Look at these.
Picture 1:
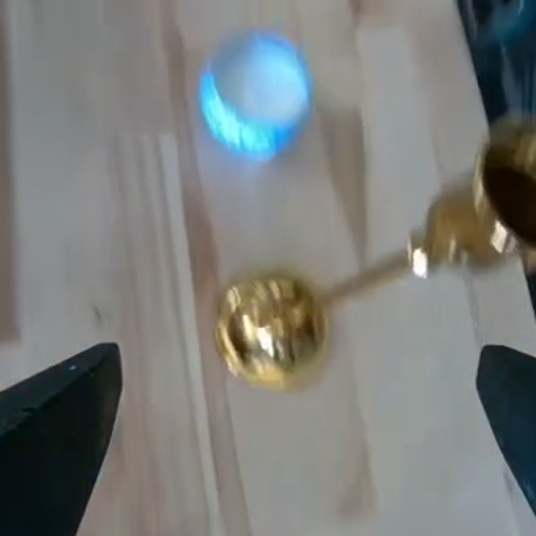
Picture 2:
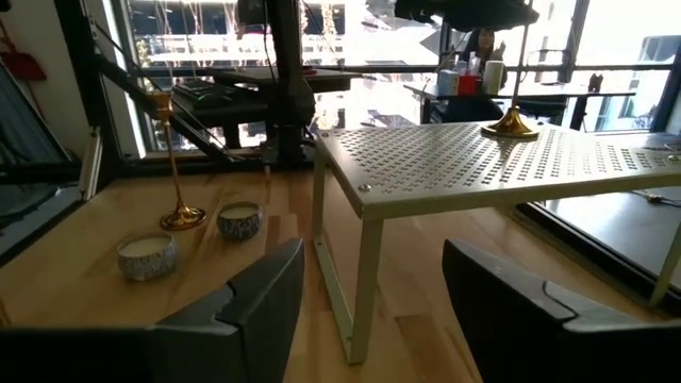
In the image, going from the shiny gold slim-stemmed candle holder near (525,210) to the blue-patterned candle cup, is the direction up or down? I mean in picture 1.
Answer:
Up
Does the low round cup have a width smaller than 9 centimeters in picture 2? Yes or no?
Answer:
Yes
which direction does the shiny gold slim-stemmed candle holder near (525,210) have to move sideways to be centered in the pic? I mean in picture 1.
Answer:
Left
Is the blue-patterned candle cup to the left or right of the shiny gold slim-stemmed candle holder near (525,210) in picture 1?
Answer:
Left
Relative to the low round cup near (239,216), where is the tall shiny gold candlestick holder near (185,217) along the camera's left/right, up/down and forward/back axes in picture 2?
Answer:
Left 9.6 centimeters, down 0.5 centimeters and forward 4.3 centimeters
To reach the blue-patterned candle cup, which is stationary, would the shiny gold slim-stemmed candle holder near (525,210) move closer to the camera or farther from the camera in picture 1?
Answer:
Farther
